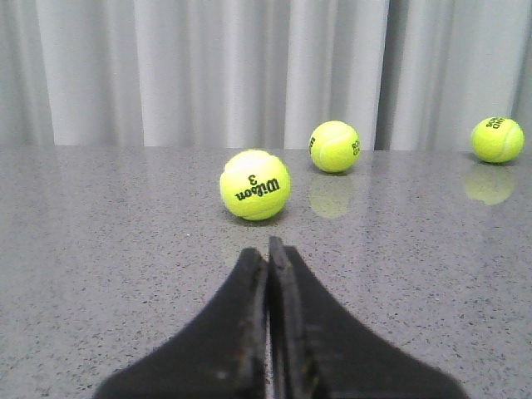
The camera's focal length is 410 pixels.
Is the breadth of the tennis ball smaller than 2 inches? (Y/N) N
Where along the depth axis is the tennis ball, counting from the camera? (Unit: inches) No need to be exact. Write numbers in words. Fourteen inches
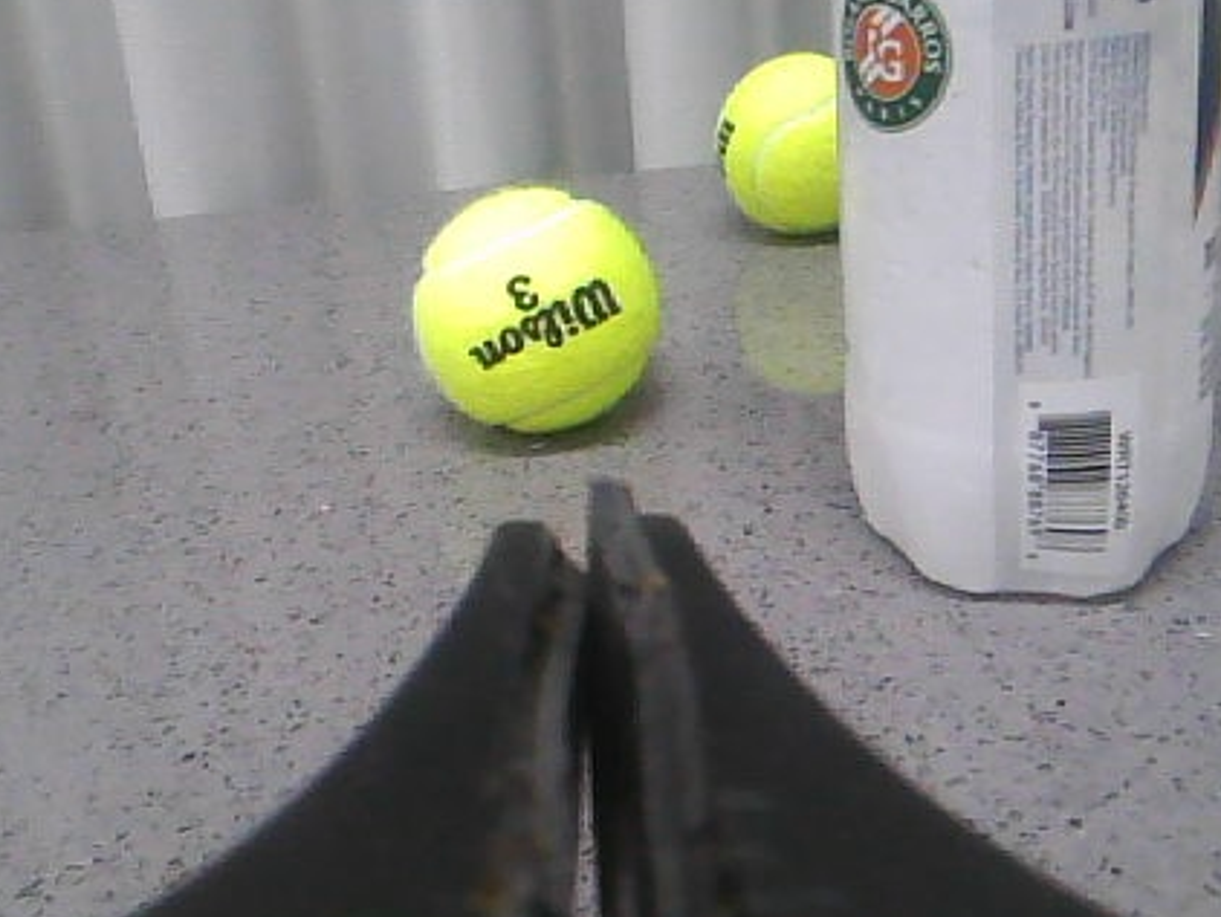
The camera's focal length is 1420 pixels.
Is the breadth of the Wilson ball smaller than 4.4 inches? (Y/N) Y
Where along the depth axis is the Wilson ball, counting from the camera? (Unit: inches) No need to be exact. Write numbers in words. Fourteen inches
